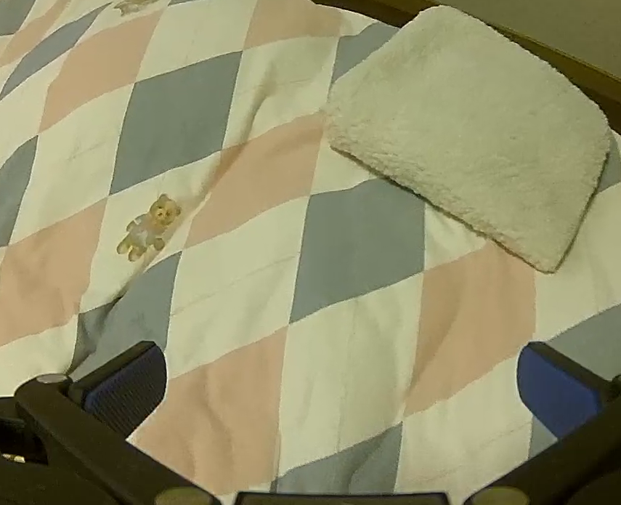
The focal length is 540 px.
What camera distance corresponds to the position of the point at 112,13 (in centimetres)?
69.5

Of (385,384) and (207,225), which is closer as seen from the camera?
(385,384)

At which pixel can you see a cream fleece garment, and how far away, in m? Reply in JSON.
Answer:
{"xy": [471, 144], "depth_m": 0.520}

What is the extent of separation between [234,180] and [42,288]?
25.3 cm

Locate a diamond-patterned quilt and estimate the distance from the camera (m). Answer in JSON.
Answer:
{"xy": [100, 159], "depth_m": 0.601}

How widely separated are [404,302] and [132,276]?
11.16 inches

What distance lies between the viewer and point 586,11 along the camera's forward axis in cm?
124.8

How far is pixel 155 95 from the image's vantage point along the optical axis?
24.45 inches

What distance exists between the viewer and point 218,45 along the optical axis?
65.3 centimetres

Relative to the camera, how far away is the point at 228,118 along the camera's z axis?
0.629 meters

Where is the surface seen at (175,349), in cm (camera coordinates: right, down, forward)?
(-13.1, 9.4, 50.7)

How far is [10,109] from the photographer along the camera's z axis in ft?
2.128

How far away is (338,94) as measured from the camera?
0.569 metres

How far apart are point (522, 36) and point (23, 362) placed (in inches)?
60.57

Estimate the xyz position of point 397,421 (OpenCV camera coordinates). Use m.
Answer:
(0.076, 0.153, 0.465)

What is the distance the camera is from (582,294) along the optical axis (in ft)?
1.540

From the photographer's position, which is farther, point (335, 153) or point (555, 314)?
point (335, 153)

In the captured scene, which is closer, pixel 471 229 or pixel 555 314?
pixel 555 314

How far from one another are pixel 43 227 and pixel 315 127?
1.136ft
